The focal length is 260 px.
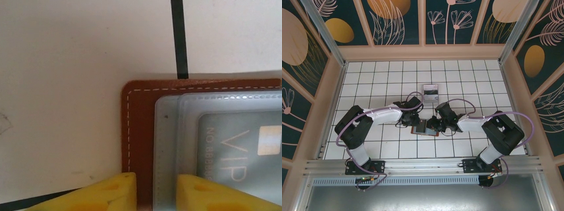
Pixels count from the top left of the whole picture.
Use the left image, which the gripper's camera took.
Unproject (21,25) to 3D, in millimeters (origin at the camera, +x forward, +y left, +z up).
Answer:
(78, 36, 24)

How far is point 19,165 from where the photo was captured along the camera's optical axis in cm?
9.1

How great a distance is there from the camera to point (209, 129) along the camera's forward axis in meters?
0.092

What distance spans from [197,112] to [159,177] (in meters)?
0.028

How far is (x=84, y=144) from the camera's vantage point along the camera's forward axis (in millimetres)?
92

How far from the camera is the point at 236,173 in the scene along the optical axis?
3.80 inches

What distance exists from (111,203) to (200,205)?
23 mm

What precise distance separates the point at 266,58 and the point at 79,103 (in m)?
0.068

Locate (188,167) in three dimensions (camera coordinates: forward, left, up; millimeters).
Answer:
(95, -17, -22)

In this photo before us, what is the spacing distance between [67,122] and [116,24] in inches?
1.42

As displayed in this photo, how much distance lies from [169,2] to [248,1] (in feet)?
0.090

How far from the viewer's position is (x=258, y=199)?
0.230 ft

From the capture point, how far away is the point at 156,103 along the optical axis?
0.291 feet

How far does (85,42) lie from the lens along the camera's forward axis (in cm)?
8.2

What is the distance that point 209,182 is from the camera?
82 millimetres

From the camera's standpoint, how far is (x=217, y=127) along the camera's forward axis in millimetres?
92

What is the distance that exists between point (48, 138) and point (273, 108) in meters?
0.081

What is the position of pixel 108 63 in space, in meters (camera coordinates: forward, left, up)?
(0.085, 0.010, 0.014)
